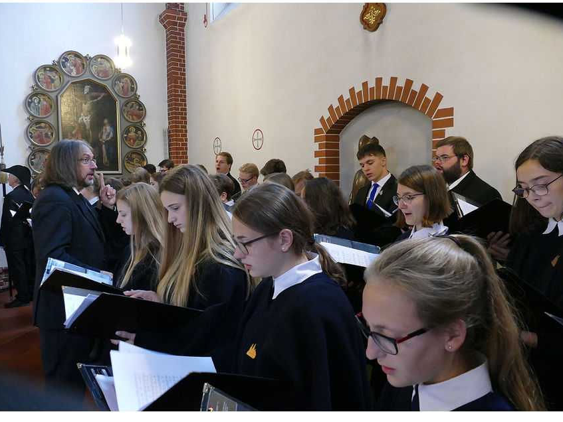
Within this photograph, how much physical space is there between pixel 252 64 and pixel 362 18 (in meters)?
2.72

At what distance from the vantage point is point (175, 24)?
9.76m

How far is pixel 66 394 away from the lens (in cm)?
264

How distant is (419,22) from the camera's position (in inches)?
191

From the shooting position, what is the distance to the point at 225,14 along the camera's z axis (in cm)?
847

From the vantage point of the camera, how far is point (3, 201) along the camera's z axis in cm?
769

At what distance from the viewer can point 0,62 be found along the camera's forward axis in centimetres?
831

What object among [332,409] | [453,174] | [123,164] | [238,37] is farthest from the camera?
[123,164]

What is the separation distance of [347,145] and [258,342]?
4.99m

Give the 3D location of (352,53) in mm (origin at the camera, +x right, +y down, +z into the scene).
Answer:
(841, -1868, 5710)

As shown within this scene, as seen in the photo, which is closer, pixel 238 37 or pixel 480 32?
pixel 480 32

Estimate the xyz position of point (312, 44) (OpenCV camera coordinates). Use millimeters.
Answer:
(407, -2229, 6422)

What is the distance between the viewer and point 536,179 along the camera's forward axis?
6.61 feet

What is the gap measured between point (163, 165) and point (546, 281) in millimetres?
6388

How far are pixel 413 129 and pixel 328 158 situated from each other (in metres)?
1.27

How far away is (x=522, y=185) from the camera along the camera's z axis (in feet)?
6.78

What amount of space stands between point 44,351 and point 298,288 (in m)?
1.92

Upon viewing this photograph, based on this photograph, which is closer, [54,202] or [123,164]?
[54,202]

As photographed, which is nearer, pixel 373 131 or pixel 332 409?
pixel 332 409

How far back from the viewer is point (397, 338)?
3.64 ft

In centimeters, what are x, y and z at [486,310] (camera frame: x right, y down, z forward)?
(48, 24, 115)

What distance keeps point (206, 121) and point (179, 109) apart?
0.96 metres

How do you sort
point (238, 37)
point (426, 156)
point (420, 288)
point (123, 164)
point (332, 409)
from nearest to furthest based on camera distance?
point (420, 288)
point (332, 409)
point (426, 156)
point (238, 37)
point (123, 164)
